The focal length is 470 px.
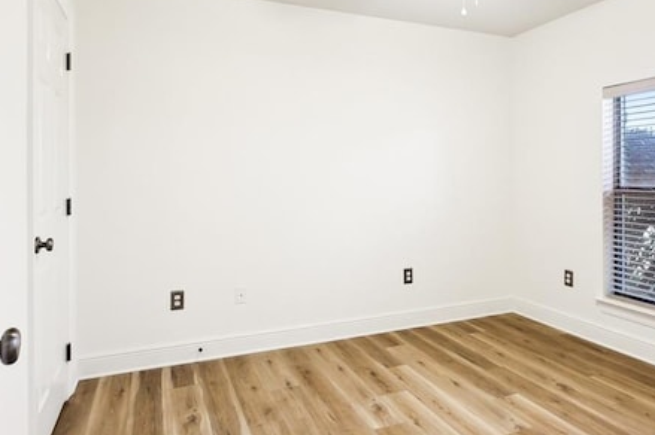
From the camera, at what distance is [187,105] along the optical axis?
3.15 meters

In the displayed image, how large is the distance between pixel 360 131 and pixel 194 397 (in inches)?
82.7

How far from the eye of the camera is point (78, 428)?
8.04ft

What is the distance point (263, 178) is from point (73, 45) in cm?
138

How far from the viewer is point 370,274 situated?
3688 millimetres

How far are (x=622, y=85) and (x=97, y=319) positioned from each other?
12.4 ft

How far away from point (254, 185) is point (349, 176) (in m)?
0.73

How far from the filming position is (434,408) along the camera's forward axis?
2492mm

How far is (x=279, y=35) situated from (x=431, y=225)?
1.92 metres

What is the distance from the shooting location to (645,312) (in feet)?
9.75

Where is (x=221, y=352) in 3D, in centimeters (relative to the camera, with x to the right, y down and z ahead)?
(-70, 90, 330)

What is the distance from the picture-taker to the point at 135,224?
3.10 metres

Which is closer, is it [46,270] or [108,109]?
[46,270]

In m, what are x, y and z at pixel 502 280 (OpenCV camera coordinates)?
(1.57, 0.56, 4.14)

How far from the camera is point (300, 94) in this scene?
3401 mm

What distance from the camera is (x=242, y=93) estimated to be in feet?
10.7

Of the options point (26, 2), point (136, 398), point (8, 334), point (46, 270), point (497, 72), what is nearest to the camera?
point (8, 334)

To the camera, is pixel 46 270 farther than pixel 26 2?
Yes

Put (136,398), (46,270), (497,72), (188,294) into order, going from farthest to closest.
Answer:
1. (497,72)
2. (188,294)
3. (136,398)
4. (46,270)

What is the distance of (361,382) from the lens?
9.33 feet

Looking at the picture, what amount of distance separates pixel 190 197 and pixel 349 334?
1.55 m

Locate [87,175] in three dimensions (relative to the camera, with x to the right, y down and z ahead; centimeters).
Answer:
(-146, -27, 299)

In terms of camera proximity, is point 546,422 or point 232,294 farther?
point 232,294
